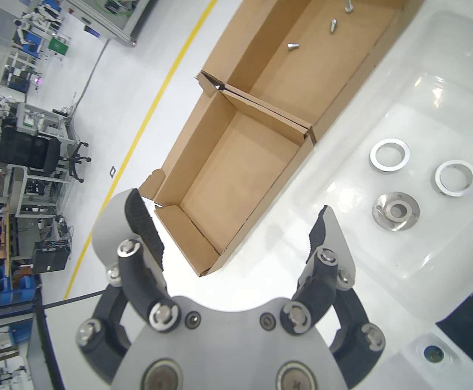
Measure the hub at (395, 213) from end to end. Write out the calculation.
Real size ≈ 5.7 cm
Opposite edges: (395, 191), (395, 231)
Apparent size = 231 − 191 = 40 px
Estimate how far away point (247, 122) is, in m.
0.396
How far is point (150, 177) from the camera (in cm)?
57.5
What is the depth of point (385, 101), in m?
0.263
